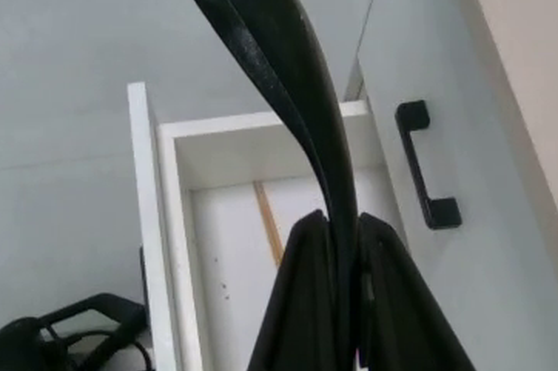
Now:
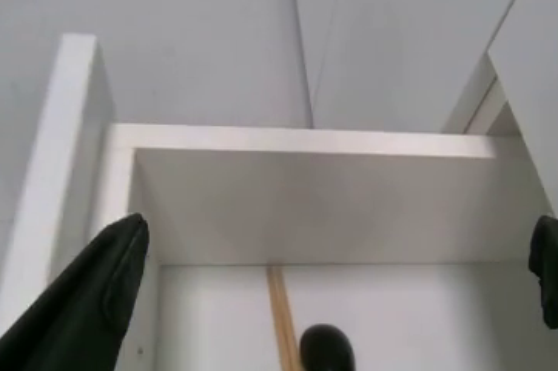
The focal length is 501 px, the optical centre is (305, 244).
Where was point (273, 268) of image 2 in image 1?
[257, 184]
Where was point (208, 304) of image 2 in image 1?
[222, 209]
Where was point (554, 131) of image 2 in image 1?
[380, 114]
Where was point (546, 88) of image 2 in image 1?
[377, 91]
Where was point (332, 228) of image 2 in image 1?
[287, 159]
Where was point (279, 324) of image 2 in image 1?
[265, 216]
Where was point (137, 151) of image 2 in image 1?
[175, 139]
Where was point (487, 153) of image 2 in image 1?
[364, 114]
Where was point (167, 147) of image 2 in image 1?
[189, 134]
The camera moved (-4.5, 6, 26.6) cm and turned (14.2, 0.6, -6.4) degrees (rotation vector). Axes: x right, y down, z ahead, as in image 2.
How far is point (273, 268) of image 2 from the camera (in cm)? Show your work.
In image 1: (257, 184)
Lens distortion: small
With the camera's turn undone = (257, 184) rotated by (-14.2, -0.6, 6.4) degrees = (252, 303)
Shift in y = 303 - 268 = 35 px
Pixels from centre = 303 - 244 = 59 px
Depth = (focal length * move down - pixels from centre * move ahead) / shift = (501 * 6 - 59 * 26.6) / 35 = (3006 - 1569.4) / 35 = 1436.6 / 35 = 41.0 cm
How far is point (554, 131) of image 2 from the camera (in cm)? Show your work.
In image 1: (380, 114)
Lens distortion: small
With the camera's turn undone = (380, 114) rotated by (-14.2, -0.6, 6.4) degrees = (379, 249)
Shift in x = 379 - 554 = -175 px
Pixels from centre = 379 - 305 = 74 px
Depth = (focal length * move right - pixels from centre * move ahead) / shift = (501 * (-4.5) - 74 * 26.6) / (-175) = (-2254.5 - 1968.4) / (-175) = -4222.9 / (-175) = 24.1 cm
